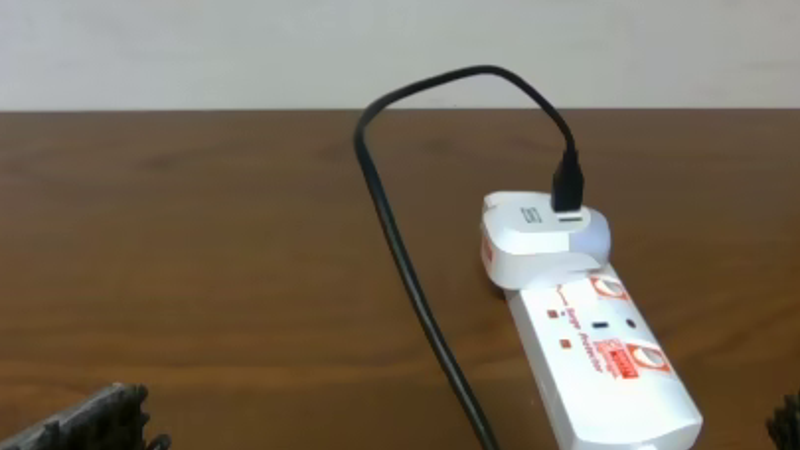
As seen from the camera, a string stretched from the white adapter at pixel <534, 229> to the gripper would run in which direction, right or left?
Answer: Left
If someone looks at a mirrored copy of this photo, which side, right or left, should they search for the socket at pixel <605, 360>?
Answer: Left
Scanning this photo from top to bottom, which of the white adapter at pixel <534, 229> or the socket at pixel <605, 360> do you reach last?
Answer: The socket
